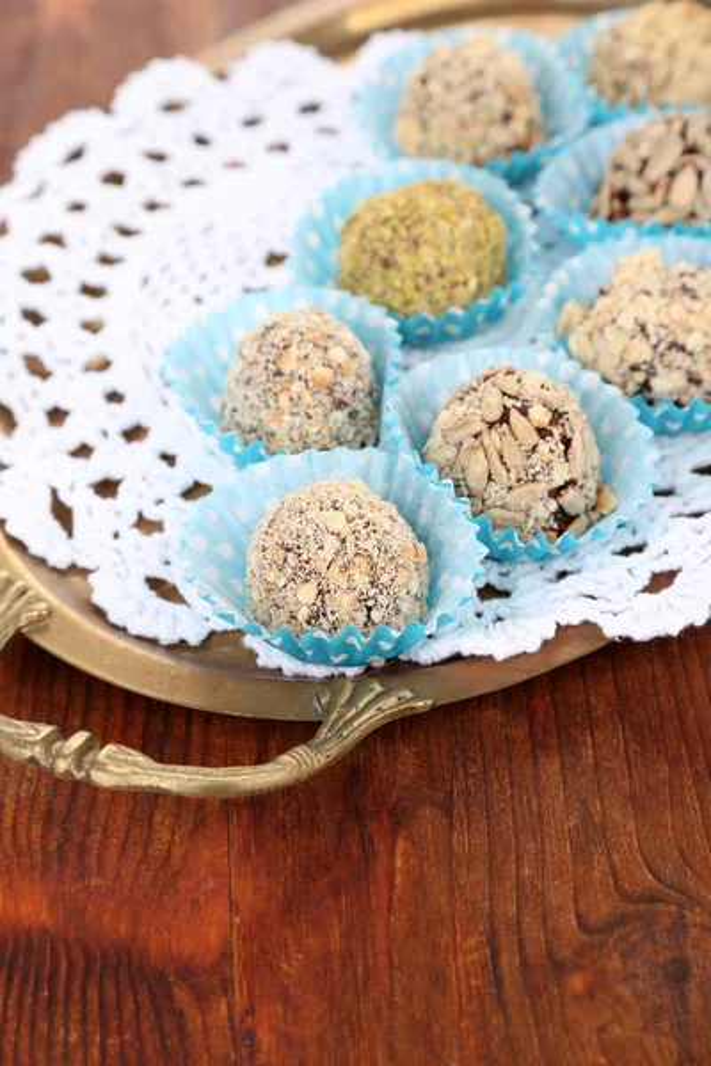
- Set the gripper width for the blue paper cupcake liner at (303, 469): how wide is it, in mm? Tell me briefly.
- 54 mm, roughly.
